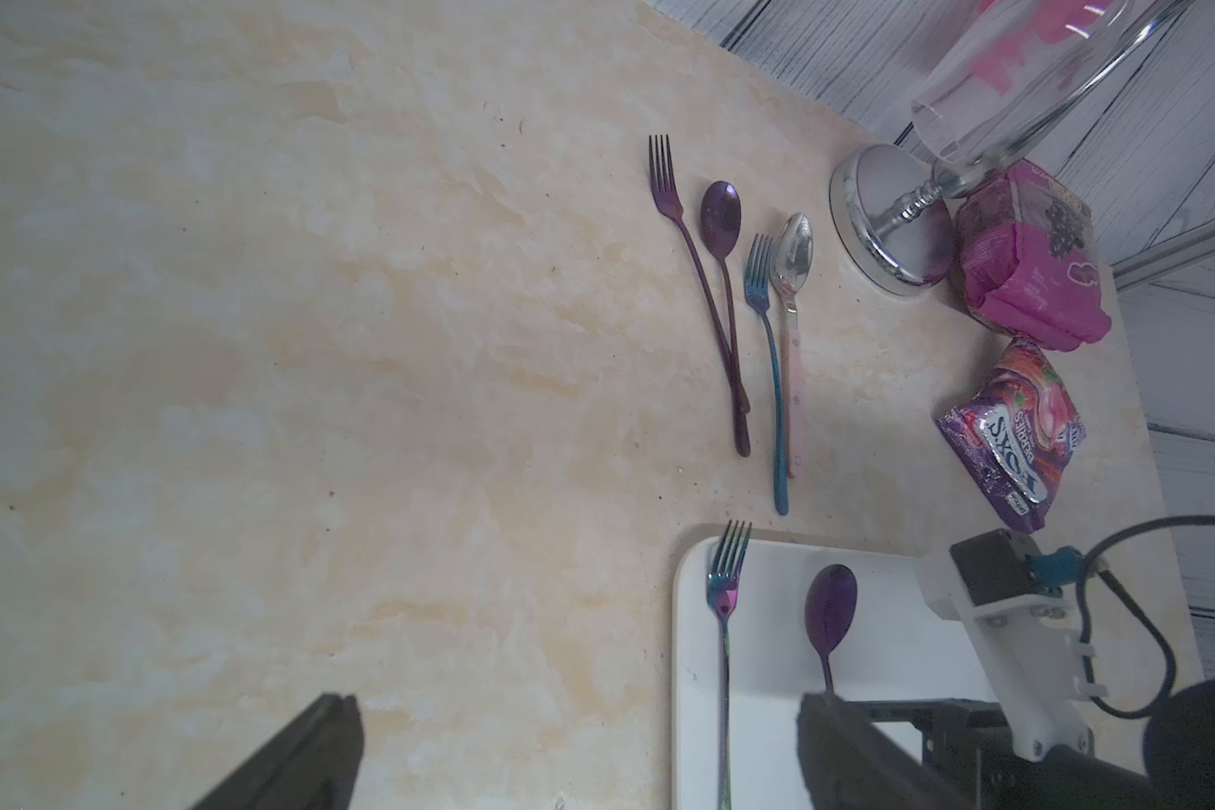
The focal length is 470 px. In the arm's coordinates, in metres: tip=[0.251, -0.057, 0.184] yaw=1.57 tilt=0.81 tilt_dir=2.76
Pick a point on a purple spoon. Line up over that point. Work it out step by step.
Purple spoon: pixel (830, 603)
Where the gripper would land: (443, 620)
Offset right in the image ≈ 0.250 m
Offset up in the image ≈ 0.003 m
Image right, in the arm's axes = (cos(yaw), sin(yaw)) = (cos(1.57), sin(1.57)) = (0.001, 1.000)
Image up, in the arm's axes = (-sin(yaw), cos(yaw)) = (-1.000, 0.001)
Move = offset right × image right + offset up × image up = 0.250 × (0.001, 1.000) + 0.003 × (-1.000, 0.001) = (-0.003, 0.250) m
New position = tip + move = (0.251, -0.057) + (-0.003, 0.250) = (0.248, 0.193) m
Length of the move = √((-0.003)² + 0.250²) = 0.250 m
Lined up to begin with (within 0.02 m)? 0.250 ≥ 0.02, so no
